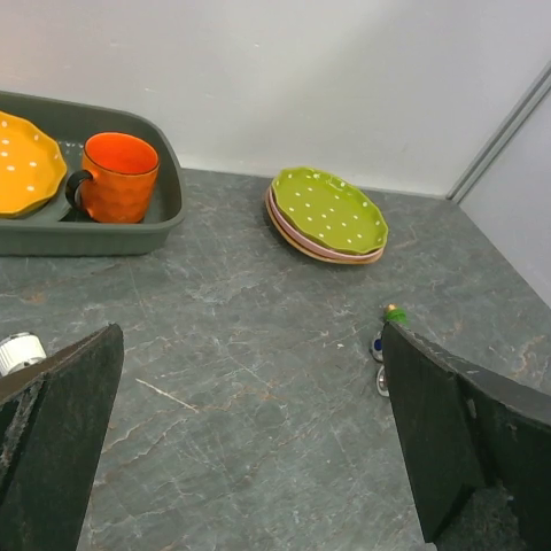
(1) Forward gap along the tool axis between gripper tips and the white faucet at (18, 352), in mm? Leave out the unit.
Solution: 109
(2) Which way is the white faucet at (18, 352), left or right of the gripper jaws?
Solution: left
